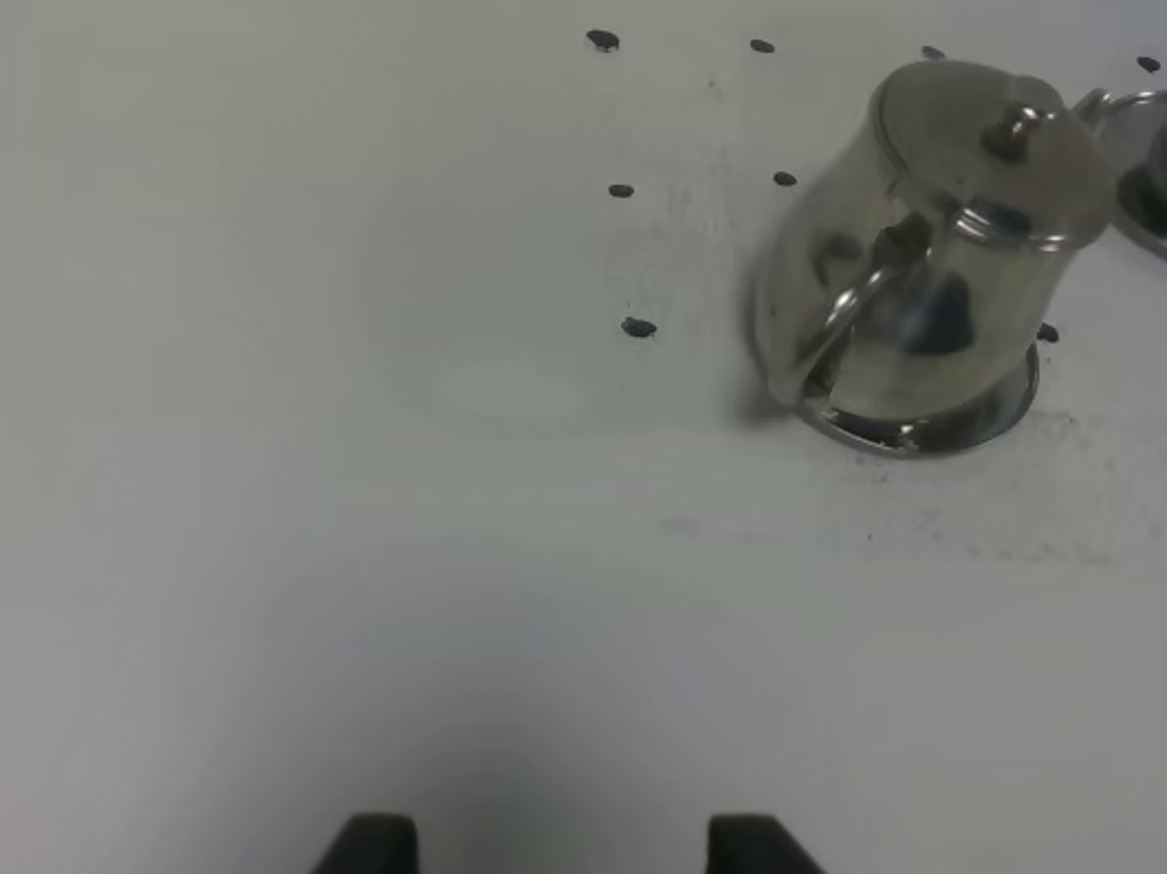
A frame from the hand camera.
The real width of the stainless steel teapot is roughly 78 mm.
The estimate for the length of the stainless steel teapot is 113 mm.
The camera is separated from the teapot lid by 362 mm.
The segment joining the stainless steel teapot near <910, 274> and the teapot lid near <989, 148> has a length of 38 mm.
